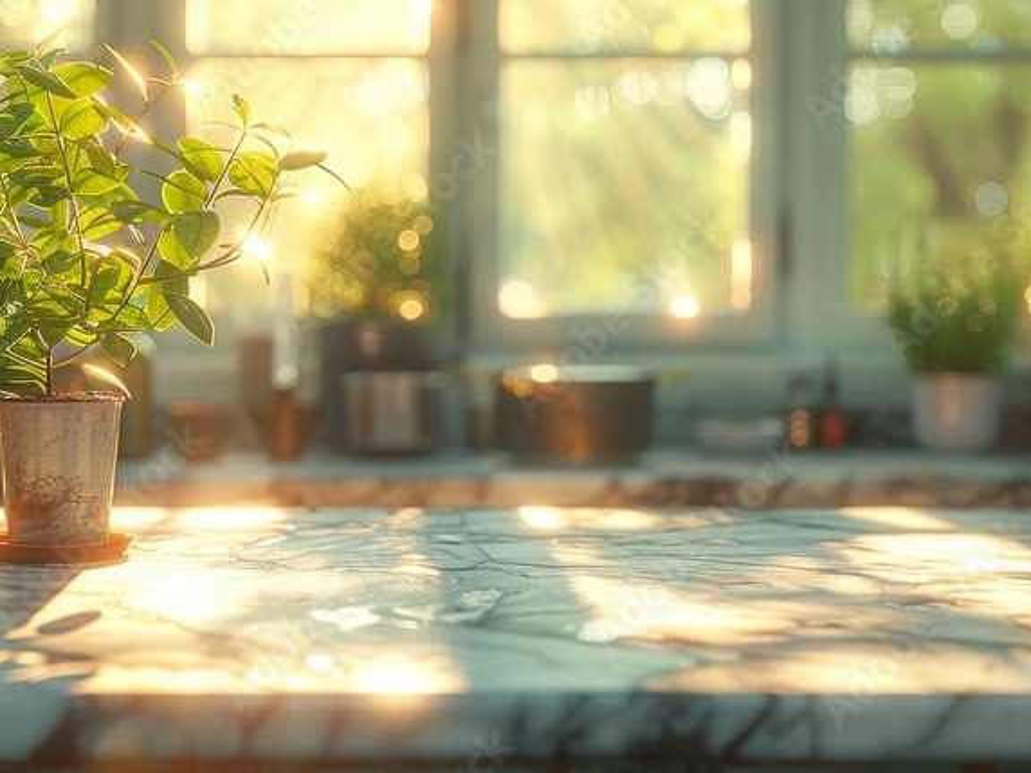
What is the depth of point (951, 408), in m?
2.65
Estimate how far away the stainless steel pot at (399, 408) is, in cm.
244.7
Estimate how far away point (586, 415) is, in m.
2.35
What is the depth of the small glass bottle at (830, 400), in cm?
270.7
